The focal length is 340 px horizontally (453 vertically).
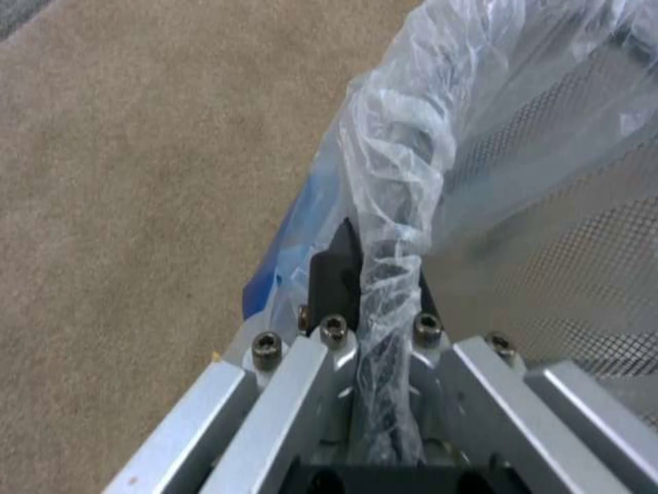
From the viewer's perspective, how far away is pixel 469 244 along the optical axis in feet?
0.744

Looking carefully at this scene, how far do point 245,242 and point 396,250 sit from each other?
13.49 inches

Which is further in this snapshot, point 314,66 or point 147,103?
point 314,66

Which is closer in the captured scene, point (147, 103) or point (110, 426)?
point (110, 426)

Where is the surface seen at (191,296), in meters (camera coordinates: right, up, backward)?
(-0.163, -0.039, -0.396)

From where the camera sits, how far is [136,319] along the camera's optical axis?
1.233 ft

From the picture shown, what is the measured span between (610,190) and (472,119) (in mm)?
98

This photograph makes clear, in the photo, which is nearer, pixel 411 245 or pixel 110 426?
pixel 411 245

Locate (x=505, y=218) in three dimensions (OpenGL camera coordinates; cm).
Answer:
(11.1, 1.6, -21.6)

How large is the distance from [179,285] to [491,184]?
1.120ft

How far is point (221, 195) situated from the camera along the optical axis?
1.457 ft

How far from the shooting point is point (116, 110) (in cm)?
45.4

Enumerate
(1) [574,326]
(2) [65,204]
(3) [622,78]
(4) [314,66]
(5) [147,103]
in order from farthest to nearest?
(4) [314,66], (5) [147,103], (2) [65,204], (1) [574,326], (3) [622,78]

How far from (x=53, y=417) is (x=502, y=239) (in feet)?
1.385

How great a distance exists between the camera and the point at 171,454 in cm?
6.7

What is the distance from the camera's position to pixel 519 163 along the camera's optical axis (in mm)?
195

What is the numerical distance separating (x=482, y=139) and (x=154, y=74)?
476 mm

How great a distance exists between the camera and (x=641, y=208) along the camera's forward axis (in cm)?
18.0

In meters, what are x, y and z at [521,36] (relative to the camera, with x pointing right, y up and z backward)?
(0.083, 0.070, -0.146)

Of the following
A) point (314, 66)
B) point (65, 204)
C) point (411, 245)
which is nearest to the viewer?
point (411, 245)

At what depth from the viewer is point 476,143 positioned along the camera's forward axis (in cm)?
18.0

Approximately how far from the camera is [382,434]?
0.099m

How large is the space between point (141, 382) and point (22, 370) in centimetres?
11.3
